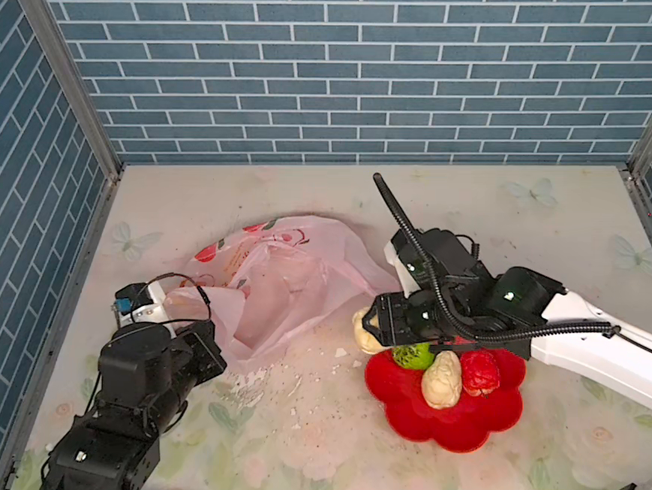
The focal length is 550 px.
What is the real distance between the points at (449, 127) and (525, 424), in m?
0.615
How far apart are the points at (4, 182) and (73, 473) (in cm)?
57.4
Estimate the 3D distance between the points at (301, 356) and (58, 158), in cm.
60.4
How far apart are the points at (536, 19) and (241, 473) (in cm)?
90.9
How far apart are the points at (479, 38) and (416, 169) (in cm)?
31.9
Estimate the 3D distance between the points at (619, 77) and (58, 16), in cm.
106.7
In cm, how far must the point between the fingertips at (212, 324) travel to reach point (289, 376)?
22.0
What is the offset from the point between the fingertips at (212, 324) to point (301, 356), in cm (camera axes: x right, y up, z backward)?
10.5, -9.2, -18.7
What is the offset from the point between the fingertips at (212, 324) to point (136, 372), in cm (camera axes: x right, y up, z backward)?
-1.3, 0.0, 23.4
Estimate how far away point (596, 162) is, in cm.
126.9
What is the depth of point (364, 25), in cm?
100.1
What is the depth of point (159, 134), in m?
1.212
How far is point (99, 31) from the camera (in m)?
1.014
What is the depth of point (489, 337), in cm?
53.9
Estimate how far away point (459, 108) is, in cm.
115.5
